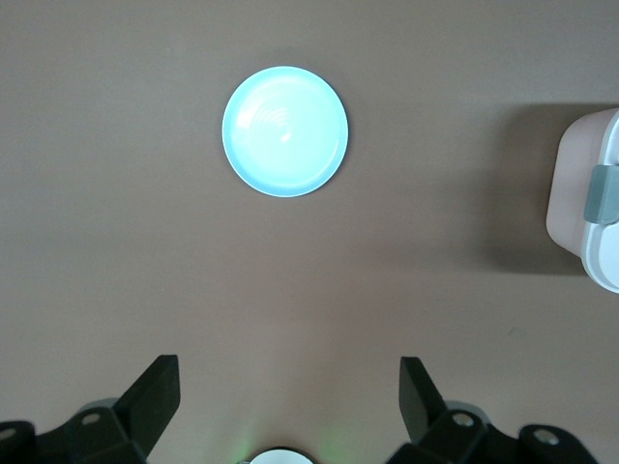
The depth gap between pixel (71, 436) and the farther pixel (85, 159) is 48.9 cm.
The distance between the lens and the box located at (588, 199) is 42.6 cm.
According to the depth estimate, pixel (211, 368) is 66.6 cm from the camera.
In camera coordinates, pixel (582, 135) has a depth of 47.5 cm.
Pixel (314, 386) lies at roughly 66.3 cm from the camera.
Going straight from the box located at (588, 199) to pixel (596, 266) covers 8.0 cm.
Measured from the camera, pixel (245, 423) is 69.0 cm away.
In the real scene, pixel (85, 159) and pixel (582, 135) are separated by 71.2 cm, point to point.
